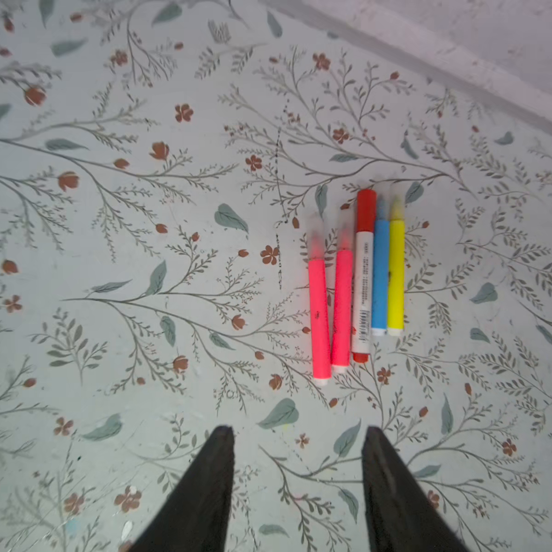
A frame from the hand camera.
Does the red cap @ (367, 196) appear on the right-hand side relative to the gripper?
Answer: Yes.
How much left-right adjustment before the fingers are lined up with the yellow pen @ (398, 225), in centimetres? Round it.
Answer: Right by 10 centimetres.
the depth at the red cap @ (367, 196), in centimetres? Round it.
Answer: 28 centimetres.
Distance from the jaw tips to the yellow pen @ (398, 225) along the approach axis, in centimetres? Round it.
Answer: 21 centimetres.
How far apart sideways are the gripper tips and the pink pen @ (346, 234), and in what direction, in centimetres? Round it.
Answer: Right by 5 centimetres.
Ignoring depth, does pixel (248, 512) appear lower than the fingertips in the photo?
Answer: Yes.
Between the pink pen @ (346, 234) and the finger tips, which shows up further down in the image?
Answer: The finger tips.
